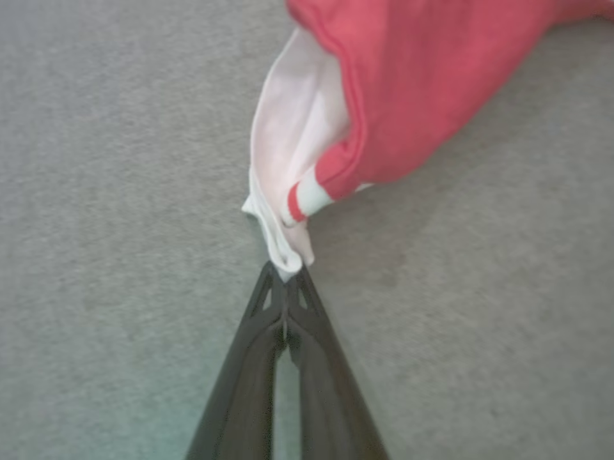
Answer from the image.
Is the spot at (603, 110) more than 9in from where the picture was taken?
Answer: no
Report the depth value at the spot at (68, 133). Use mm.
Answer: 118mm
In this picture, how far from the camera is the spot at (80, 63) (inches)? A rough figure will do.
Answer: 5in
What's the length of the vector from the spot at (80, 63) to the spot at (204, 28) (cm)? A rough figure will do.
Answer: 6cm
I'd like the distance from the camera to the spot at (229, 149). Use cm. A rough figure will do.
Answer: 12cm
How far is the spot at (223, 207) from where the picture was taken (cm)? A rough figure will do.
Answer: 11cm
